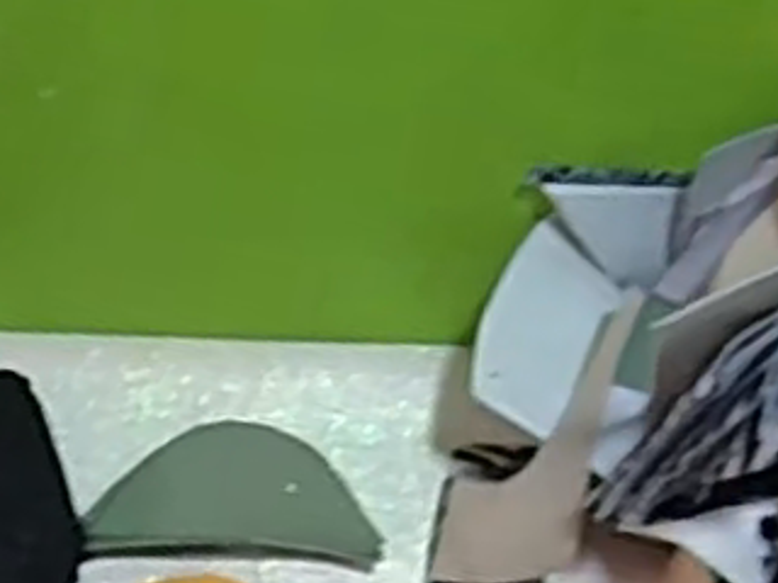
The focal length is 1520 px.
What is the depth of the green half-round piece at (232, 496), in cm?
63.5
